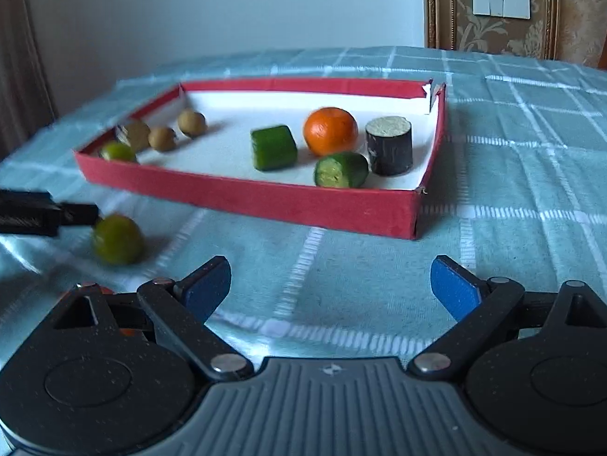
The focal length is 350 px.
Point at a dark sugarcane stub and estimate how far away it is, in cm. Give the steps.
Pixel: (387, 135)
Edge pixels: (387, 116), (391, 175)
Apparent size = √((391 − 387)² + (175 − 116)²) = 59 px
Physical size ≈ 4.4 cm
Distance from the camera = focal length × physical size ÷ apparent size = 350 × 4.4 ÷ 59 = 26.1 cm
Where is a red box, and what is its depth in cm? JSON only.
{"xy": [233, 106], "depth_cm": 40.0}
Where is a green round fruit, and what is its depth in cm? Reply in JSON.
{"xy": [117, 236], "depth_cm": 18.1}
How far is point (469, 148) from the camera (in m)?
0.284
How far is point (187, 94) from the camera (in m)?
0.416
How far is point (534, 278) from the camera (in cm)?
16.1
